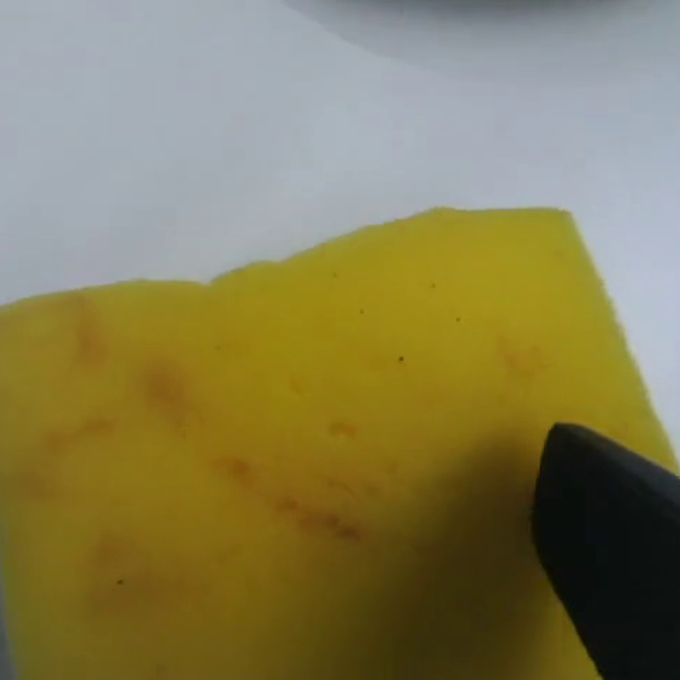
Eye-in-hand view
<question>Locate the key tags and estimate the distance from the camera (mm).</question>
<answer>This photo doesn't show any key tags.</answer>
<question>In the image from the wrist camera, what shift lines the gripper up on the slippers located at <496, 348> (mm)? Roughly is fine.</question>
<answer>The camera can't see the slippers from here.</answer>
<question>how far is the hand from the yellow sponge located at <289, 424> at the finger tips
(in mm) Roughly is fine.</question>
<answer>~17 mm</answer>
